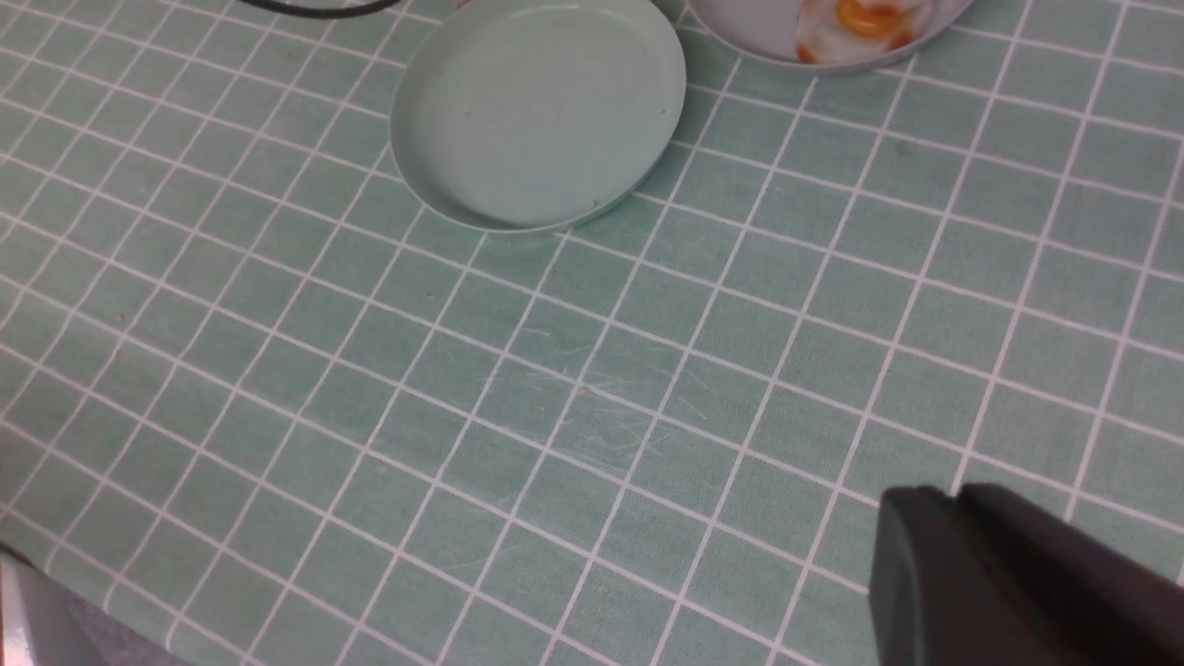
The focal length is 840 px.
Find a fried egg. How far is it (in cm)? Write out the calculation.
Position in the image: (848, 29)
Opposite edges: (796, 31), (920, 31)
Size in the image = 920 - 796 = 124 px
Actual size ~ 7.1 cm
Distance from the camera = focal length * actual size / size in the image = 840 * 7.1 / 124 = 48.1 cm
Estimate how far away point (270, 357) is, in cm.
51.6
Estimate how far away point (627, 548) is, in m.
0.422
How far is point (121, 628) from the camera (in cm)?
50.1
